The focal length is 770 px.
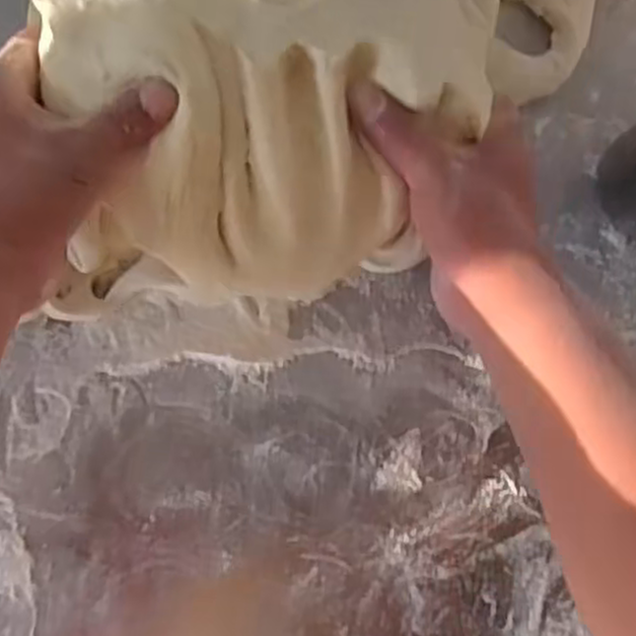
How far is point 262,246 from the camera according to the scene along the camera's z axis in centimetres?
38.7

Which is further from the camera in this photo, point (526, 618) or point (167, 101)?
point (526, 618)

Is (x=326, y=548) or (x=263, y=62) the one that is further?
(x=326, y=548)

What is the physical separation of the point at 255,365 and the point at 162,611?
15.6 centimetres

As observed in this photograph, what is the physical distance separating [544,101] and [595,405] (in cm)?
23.7

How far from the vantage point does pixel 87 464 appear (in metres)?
0.47

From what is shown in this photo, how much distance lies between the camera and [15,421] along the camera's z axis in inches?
18.28

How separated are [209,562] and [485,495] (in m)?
0.17

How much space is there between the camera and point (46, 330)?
467 millimetres

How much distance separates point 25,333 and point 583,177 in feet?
1.18

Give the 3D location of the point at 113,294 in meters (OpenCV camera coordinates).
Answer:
(-0.121, -0.014, 0.466)

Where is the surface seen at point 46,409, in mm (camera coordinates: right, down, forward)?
(-160, 54, 466)

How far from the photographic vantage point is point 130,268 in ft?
1.53

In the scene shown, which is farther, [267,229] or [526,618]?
[526,618]

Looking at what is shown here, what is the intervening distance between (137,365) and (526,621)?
287mm

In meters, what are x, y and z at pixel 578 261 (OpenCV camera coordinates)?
(0.169, -0.036, 0.487)

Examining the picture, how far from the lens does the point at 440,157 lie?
0.37 metres

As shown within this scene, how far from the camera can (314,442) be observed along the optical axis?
472 millimetres

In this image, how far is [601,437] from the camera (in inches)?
12.46

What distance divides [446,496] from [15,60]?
0.35 m

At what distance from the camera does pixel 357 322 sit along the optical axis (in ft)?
1.56
